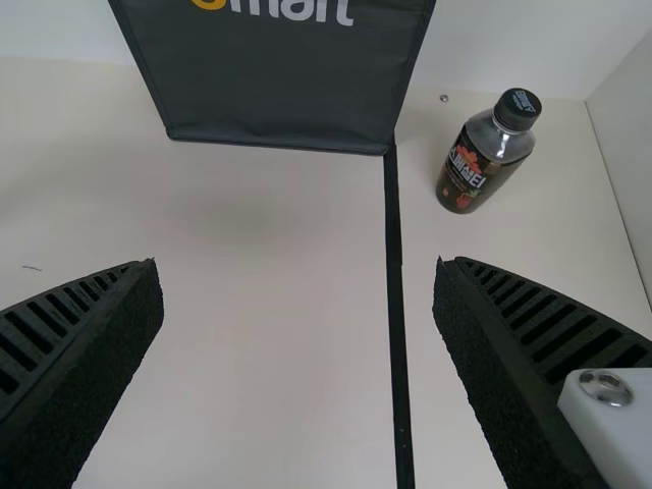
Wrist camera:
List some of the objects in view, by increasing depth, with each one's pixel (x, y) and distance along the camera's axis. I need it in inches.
1. dark plastic bottle: [493, 143]; 15.6 in
2. black fabric bag: [315, 74]; 16.9 in

